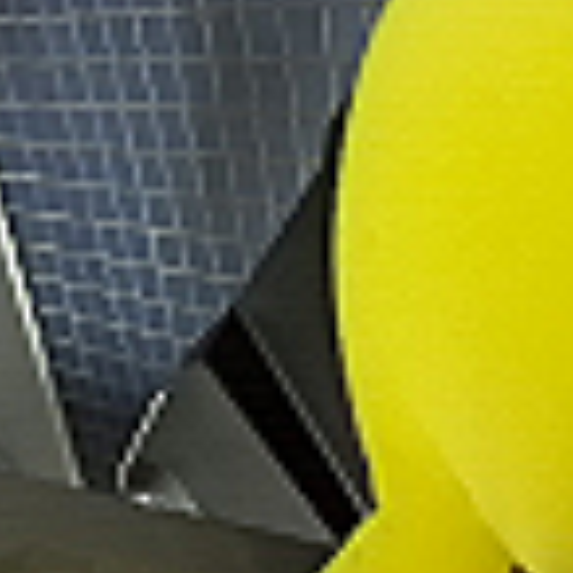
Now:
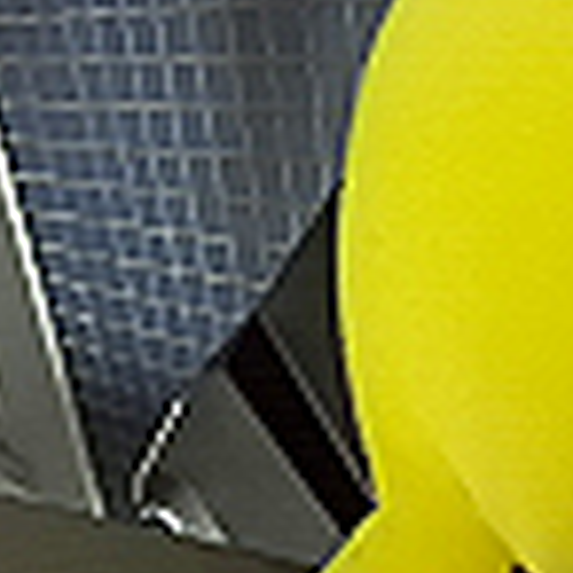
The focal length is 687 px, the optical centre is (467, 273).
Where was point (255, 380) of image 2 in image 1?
[232, 370]
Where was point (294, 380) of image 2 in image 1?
[270, 370]
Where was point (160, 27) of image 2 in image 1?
[140, 29]
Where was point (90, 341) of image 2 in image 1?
[77, 340]
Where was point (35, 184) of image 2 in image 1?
[19, 184]
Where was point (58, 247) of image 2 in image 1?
[47, 247]
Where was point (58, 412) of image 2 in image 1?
[42, 408]
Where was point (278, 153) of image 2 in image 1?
[257, 152]
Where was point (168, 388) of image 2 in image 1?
[154, 382]
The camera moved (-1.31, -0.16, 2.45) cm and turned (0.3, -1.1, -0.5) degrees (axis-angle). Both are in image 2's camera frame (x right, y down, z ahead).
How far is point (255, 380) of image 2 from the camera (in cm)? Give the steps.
Same point in image 1: (232, 370)
Lens distortion: small
Without the rotation = (232, 370) rotated by (-0.3, 1.1, 0.5) degrees = (246, 371)
Disparity in x = 246 - 255 = -9 px, too small to triangulate
Depth: about 47.4 cm
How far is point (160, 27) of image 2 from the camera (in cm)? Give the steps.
Same point in image 1: (140, 29)
Lens distortion: small
Without the rotation = (140, 29) rotated by (-0.3, 1.1, 0.5) degrees = (159, 32)
Disparity in y = 32 - 27 = 5 px, too small to triangulate
Depth: about 75.1 cm
